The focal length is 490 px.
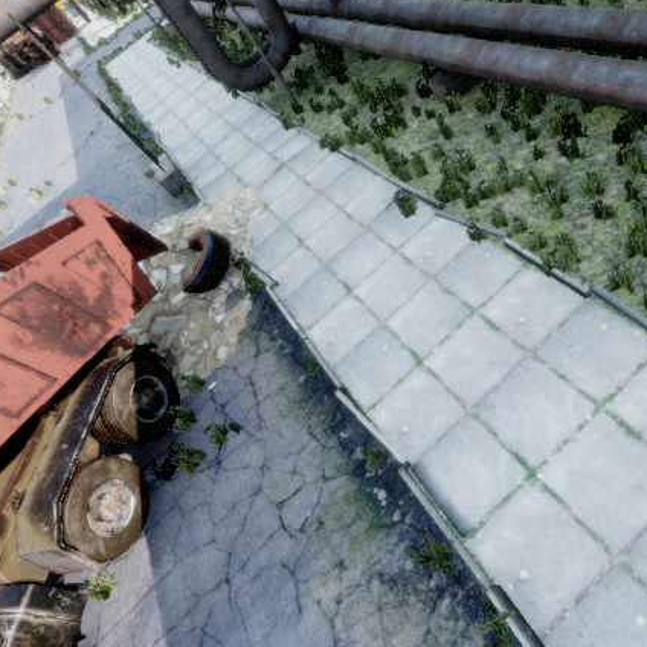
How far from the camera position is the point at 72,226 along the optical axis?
8.30 meters

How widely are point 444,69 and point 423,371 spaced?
19.9 feet

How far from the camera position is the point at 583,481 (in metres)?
4.67

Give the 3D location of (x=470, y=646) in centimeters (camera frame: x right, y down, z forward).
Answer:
(135, 287, 452)

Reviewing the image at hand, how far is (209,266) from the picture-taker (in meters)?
9.45

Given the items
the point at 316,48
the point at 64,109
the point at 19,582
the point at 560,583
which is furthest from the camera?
the point at 64,109

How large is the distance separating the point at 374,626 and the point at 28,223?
19674 millimetres

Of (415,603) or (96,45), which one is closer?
(415,603)

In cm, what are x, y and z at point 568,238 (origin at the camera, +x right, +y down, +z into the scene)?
(318, -110, 595)

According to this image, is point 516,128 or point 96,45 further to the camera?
point 96,45

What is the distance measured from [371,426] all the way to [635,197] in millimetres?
4566

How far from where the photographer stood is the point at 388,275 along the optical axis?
7680 millimetres

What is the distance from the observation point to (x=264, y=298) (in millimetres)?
8987

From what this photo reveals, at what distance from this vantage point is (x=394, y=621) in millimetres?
4985

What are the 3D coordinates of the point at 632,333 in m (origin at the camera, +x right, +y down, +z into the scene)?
(3.45, 0.11, 5.12)

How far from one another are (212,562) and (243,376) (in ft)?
8.80

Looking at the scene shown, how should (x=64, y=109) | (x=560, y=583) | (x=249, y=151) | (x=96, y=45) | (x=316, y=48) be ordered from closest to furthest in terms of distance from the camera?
(x=560, y=583)
(x=249, y=151)
(x=316, y=48)
(x=64, y=109)
(x=96, y=45)

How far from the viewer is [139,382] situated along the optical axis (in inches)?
319

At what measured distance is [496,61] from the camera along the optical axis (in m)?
7.32

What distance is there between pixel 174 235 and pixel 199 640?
7.20 meters

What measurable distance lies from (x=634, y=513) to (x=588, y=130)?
18.6ft

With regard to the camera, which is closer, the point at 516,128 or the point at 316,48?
the point at 516,128

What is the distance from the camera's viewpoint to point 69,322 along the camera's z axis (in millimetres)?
6934
